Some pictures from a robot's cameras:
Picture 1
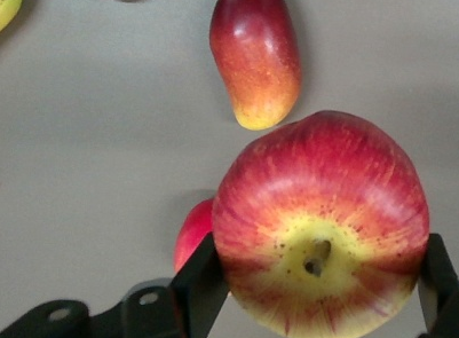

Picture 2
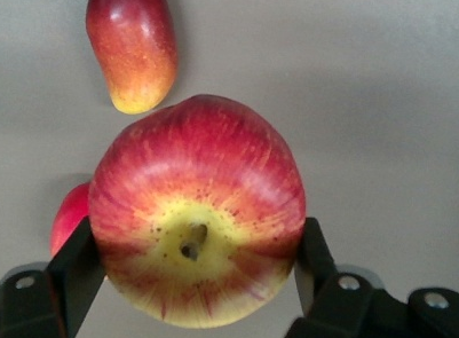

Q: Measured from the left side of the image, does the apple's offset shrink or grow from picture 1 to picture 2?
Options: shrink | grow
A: shrink
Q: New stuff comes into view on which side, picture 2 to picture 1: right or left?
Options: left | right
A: left
